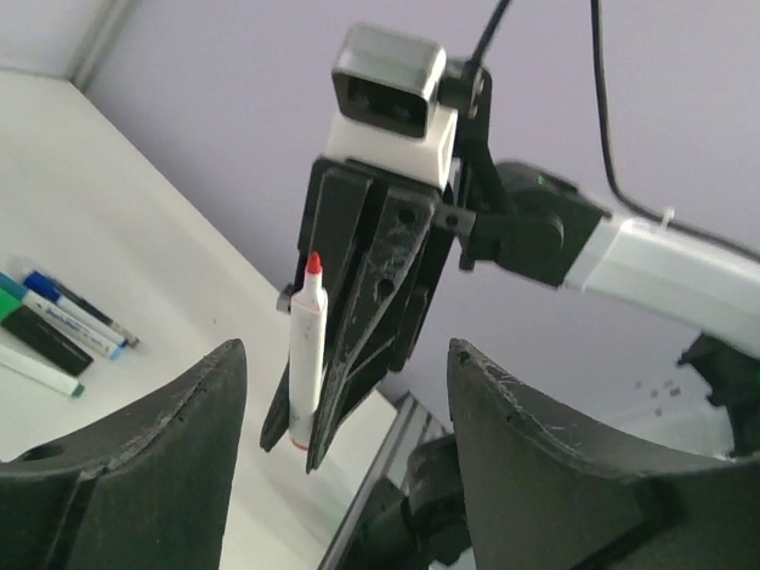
In a straight line, is the red cap near (x=312, y=258) within 8 centimetres of where the gripper's fingertips are?
A) Yes B) No
A
In terms of horizontal position, is the white pen near (x=308, y=309) to the right of the gripper?
A) No B) Yes
A
